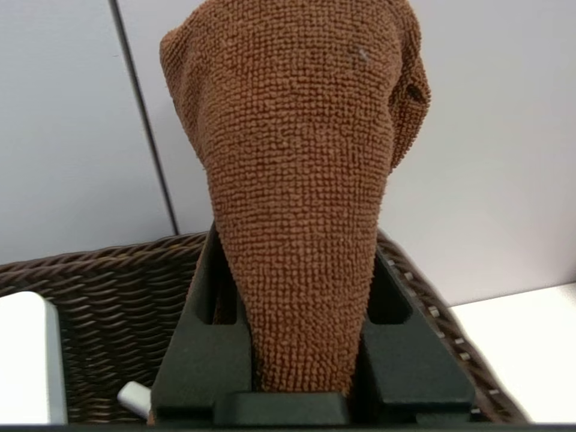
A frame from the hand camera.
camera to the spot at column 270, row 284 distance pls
0.067 m
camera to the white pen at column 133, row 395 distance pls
0.226 m
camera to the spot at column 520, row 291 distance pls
0.321 m
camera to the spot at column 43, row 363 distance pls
0.178 m
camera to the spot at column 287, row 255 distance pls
0.065 m
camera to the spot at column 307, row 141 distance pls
0.062 m
